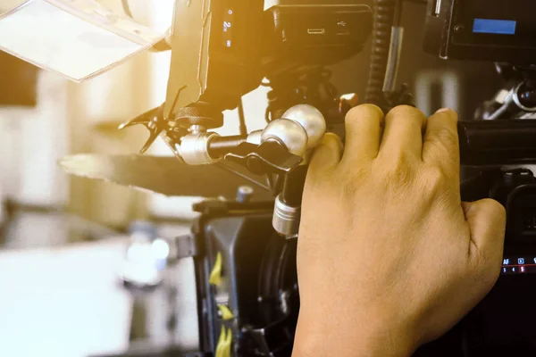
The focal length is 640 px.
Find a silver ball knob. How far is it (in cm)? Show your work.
Location: (308, 122)
Endpoints: (295, 105), (321, 139)
Size in pixels = sqrt((321 - 295)^2 + (139 - 105)^2) = 43 px
Real size ≈ 2.1 cm
Depth = focal length * real size / size in pixels = 640 * 2.1 / 43 = 31.3 cm
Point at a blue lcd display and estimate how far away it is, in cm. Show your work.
Location: (494, 26)
Endpoints: (473, 25), (515, 27)
Size in pixels = sqrt((515 - 473)^2 + (27 - 25)^2) = 42 px
Real size ≈ 3.2 cm
Depth = focal length * real size / size in pixels = 640 * 3.2 / 42 = 48.8 cm
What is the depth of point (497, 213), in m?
0.346
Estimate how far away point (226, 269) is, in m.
0.511
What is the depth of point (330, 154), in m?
0.335
